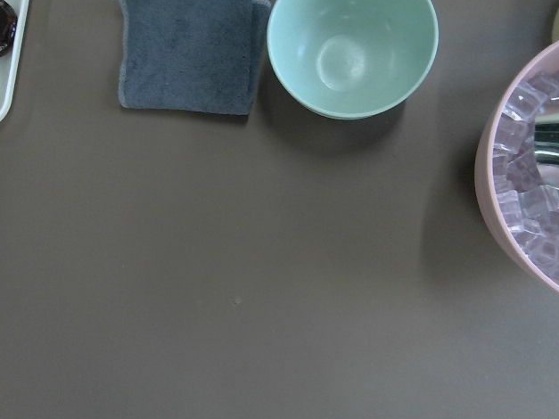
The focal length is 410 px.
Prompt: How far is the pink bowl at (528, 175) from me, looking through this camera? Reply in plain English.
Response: The pink bowl at (528, 175) sits 13.1 inches from the camera.

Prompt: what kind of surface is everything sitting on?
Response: It's all on a plain, smooth grey-brown surface.

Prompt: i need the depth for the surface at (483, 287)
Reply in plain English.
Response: The depth of the surface at (483, 287) is 14.3 inches.

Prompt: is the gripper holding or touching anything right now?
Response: No gripper is visible in the photo, and nothing can be seen being held.

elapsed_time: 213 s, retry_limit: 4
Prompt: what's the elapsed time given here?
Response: The elapsed time is 213 s.

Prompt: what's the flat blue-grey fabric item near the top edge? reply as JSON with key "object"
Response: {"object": "folded cloth"}

